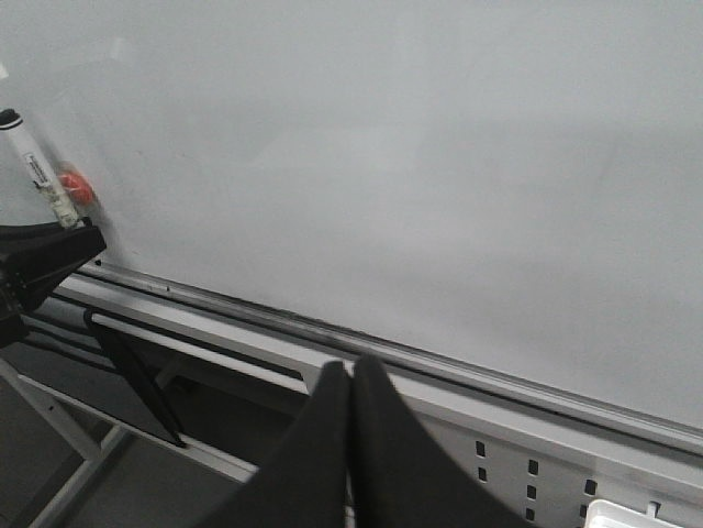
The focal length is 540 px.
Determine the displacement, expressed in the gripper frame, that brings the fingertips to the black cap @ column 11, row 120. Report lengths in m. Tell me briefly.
I'd say 0.235m to the left, 0.024m up and 0.289m forward.
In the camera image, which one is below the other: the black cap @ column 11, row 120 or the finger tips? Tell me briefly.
In the camera image, the finger tips are below the black cap @ column 11, row 120.
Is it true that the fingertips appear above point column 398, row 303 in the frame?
No.
